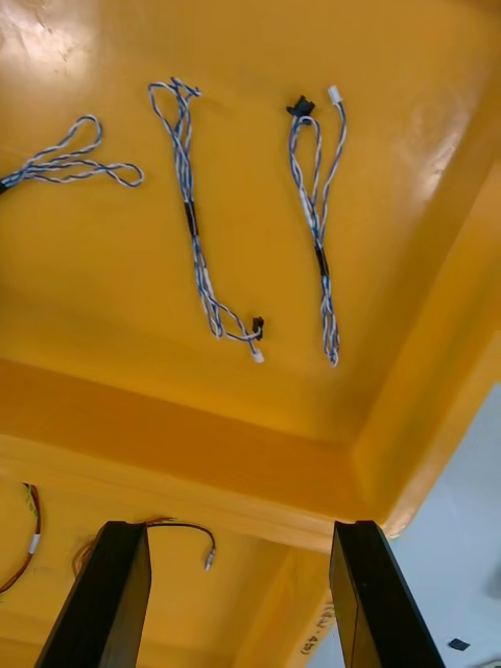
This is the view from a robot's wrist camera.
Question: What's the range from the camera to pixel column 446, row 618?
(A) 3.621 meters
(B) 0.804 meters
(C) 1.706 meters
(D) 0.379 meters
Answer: D

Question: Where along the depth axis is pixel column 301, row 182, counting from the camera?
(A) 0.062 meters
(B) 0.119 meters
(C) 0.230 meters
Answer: C

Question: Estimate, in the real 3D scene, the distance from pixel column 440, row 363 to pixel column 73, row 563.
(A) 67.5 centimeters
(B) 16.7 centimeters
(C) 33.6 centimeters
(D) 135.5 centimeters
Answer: C

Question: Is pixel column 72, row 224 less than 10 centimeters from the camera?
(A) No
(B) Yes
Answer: A

